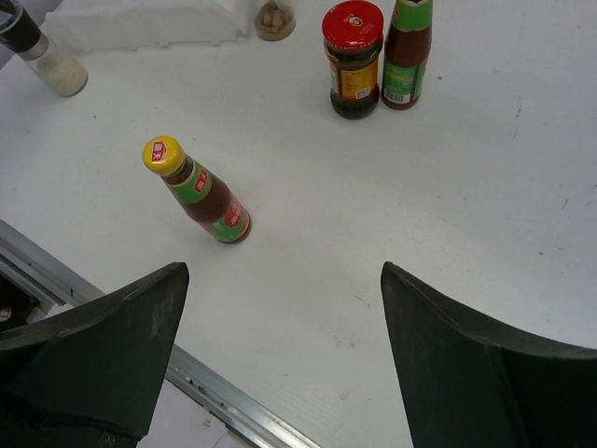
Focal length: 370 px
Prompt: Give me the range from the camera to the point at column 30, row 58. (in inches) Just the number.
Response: 21.1

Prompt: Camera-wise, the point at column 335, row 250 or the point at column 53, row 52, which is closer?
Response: point at column 335, row 250

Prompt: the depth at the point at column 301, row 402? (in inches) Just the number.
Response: 15.6

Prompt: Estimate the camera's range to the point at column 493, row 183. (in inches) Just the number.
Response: 17.4

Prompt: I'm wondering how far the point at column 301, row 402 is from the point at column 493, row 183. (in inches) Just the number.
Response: 13.5

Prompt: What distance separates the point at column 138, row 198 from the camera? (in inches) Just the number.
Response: 20.4

